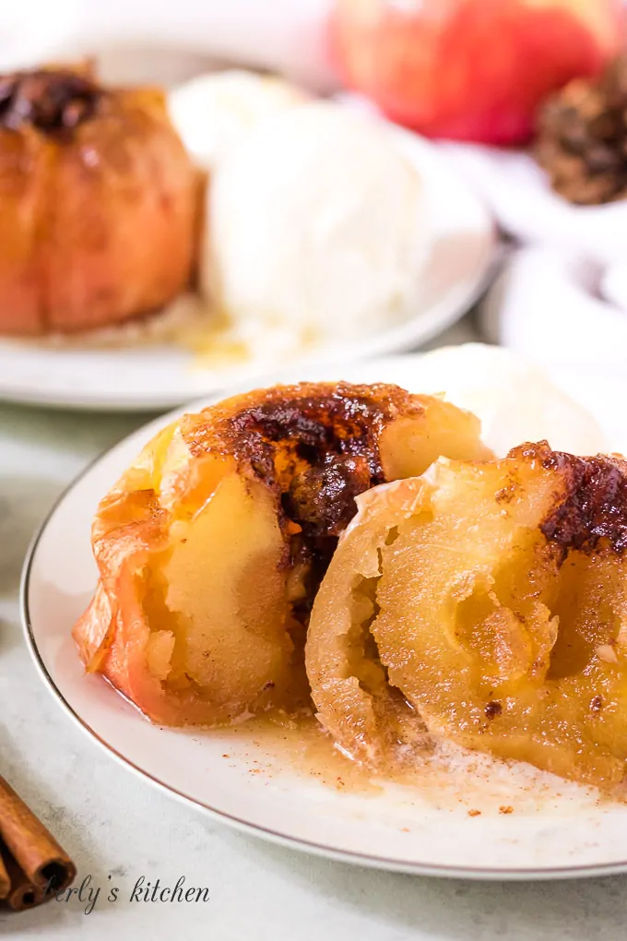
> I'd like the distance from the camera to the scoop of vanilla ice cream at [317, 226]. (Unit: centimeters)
The scoop of vanilla ice cream at [317, 226] sits about 42.7 cm away.
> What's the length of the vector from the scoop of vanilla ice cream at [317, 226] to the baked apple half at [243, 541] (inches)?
Straight line: 6.6 in.
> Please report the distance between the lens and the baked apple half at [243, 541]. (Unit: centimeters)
It's about 27.7 cm away.
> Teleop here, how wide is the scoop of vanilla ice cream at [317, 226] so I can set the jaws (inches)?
About 2.3 in.
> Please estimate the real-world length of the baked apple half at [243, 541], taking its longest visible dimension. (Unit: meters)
close to 0.067 m
